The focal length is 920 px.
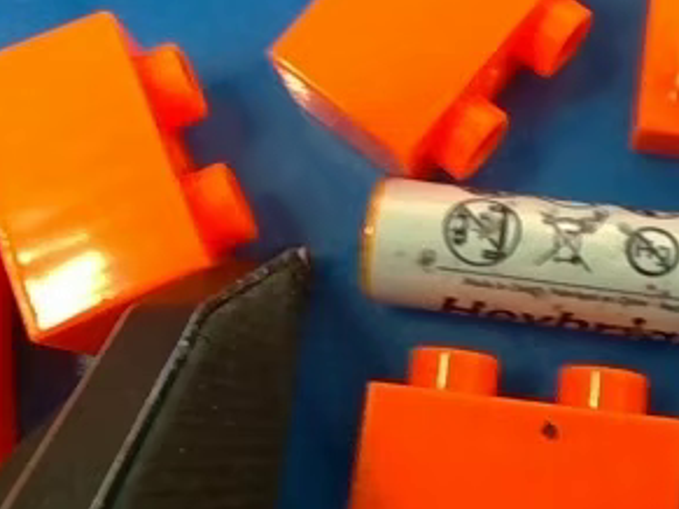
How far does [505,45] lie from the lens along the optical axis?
0.094 metres

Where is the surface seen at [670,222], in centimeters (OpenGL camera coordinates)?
(3.4, 0.3, -9.0)

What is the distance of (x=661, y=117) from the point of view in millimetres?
94

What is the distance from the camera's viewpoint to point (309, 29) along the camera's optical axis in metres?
0.096

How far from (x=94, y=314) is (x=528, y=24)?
0.052m

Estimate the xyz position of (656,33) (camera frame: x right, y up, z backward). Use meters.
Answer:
(0.034, 0.024, -0.095)

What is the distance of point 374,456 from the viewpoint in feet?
0.289

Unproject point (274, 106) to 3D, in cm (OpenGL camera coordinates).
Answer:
(-0.7, 1.7, -11.0)

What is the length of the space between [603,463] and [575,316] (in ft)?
0.052

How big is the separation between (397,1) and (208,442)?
0.049 metres

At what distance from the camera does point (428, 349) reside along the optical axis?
0.306 feet

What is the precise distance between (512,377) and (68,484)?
5.2 cm

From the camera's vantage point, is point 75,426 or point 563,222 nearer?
point 75,426

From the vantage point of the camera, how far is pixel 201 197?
0.316 feet

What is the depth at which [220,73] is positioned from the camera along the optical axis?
0.112 meters

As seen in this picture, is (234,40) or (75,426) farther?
(234,40)

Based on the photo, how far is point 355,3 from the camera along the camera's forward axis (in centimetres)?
9.6

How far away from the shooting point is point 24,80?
97 millimetres

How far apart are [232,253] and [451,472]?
0.036 m

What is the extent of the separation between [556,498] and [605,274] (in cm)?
2.2
